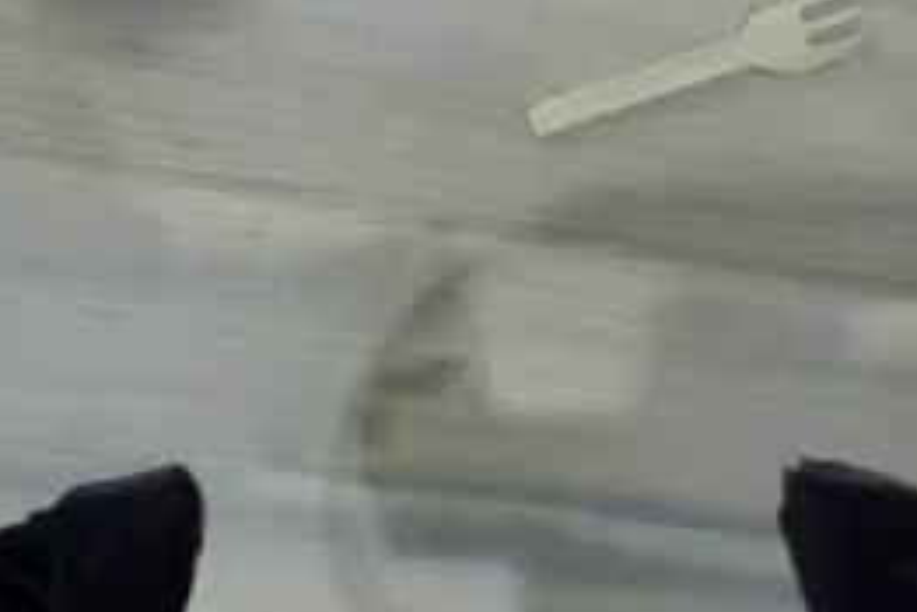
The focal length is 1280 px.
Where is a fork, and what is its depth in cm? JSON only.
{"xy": [792, 40], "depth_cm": 41.2}
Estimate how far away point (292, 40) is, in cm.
41.8
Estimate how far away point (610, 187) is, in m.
0.422
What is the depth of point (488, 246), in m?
0.424
